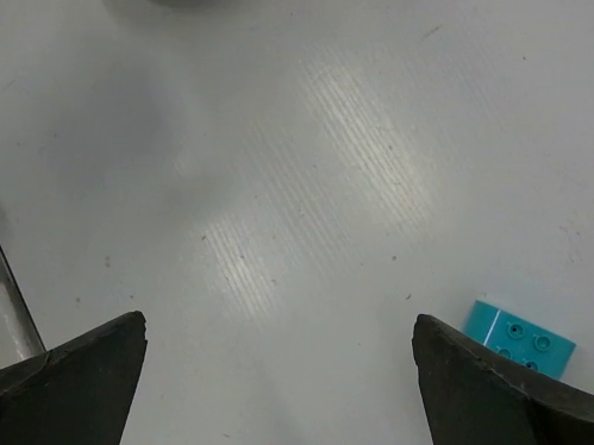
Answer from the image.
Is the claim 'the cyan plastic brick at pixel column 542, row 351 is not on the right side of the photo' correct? No
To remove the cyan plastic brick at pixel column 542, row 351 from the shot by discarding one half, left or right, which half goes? Right
